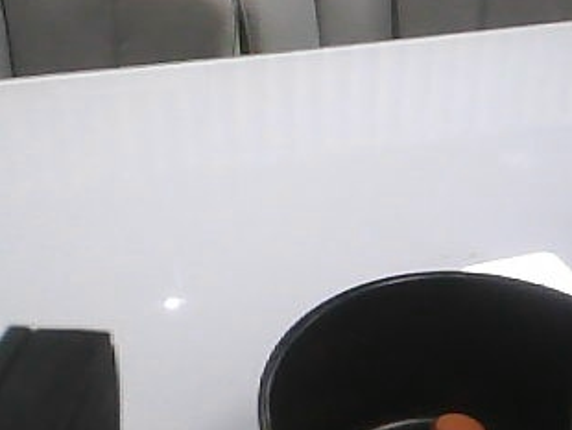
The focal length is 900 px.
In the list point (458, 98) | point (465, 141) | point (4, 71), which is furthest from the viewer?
point (4, 71)

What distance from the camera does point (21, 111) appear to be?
30.89 inches

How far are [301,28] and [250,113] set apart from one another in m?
0.394

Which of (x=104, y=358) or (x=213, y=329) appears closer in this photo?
(x=104, y=358)

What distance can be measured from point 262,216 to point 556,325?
0.913ft

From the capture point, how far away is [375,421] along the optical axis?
44.6cm

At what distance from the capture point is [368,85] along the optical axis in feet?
2.724

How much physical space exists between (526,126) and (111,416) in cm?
69.5

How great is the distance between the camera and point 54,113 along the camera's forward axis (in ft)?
2.563

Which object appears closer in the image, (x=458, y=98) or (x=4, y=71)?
(x=458, y=98)

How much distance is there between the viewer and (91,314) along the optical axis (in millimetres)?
543

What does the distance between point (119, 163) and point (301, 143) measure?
0.473 feet

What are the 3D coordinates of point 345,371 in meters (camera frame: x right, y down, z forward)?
(0.028, 0.073, 0.424)

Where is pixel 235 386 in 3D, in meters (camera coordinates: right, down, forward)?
(-0.026, 0.090, 0.485)

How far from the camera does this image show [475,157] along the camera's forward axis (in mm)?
709

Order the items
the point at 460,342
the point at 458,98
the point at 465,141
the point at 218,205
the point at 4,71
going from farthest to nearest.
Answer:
the point at 4,71, the point at 458,98, the point at 465,141, the point at 218,205, the point at 460,342

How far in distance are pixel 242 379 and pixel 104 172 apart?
0.262 meters

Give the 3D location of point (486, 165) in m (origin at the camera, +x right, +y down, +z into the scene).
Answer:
(0.157, -0.039, 0.697)

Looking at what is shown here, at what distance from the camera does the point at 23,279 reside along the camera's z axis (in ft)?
1.887

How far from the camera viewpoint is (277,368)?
371 mm

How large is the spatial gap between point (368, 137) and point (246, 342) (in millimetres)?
278

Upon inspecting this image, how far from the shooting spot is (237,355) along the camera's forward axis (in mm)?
508

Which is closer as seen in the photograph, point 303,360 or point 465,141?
point 303,360
